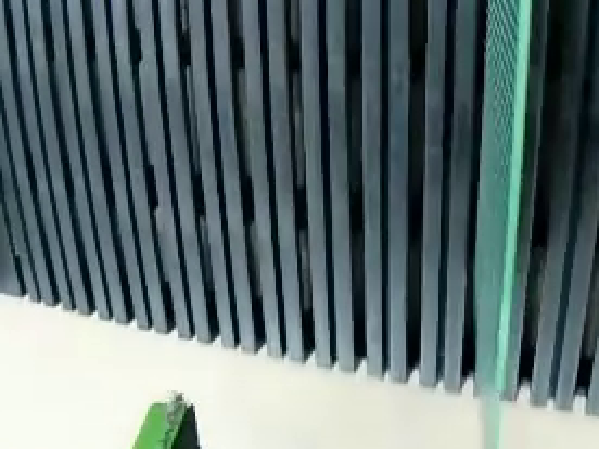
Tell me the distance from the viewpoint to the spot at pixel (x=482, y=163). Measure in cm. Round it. 18 cm.
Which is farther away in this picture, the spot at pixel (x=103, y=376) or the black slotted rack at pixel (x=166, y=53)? The spot at pixel (x=103, y=376).
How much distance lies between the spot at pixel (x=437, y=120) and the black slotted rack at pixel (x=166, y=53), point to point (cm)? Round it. 8 cm.
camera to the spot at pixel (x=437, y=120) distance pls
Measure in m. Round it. 0.18 m.
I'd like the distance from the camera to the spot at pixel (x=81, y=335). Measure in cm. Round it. 30 cm.
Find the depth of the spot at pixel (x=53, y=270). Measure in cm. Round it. 27 cm.
